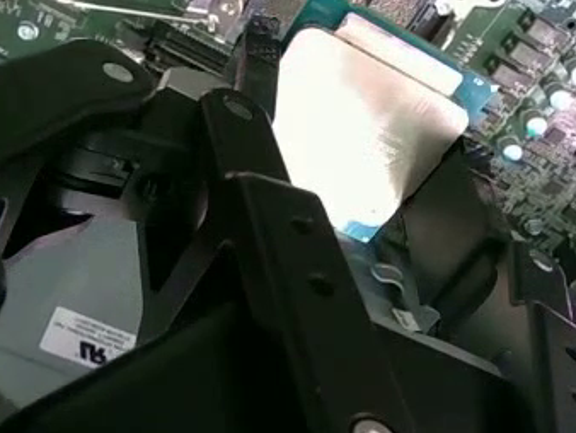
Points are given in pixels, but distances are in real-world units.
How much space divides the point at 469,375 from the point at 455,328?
0.033m

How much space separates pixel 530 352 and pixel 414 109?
0.216 ft

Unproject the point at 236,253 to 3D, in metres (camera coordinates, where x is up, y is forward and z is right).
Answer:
(-0.004, 0.085, -0.006)

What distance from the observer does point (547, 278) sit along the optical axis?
0.115 meters

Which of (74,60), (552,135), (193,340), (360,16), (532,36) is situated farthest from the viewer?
(552,135)

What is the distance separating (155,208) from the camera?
0.109 metres

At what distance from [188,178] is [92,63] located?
22 millimetres

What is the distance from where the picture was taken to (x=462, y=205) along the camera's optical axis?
137 mm

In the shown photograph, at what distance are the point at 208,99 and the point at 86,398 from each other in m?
0.058

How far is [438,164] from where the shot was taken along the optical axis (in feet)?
0.501

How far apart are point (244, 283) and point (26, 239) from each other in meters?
0.037

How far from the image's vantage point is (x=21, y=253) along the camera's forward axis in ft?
0.324

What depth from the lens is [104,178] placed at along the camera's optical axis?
0.337 ft

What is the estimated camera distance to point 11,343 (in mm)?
191

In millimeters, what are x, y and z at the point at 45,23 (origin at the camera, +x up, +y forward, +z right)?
(75, 259, -94)

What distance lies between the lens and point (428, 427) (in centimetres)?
7.8

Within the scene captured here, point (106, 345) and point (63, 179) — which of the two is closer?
point (63, 179)

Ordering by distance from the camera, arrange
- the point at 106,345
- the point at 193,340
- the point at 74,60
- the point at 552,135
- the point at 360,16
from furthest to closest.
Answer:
the point at 552,135
the point at 106,345
the point at 360,16
the point at 74,60
the point at 193,340

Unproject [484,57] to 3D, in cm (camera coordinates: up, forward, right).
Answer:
(6.1, 25.3, 7.5)

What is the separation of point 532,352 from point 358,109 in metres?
0.069

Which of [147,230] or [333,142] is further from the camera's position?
[333,142]

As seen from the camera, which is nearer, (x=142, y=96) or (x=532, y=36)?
(x=142, y=96)

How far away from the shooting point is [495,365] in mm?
97
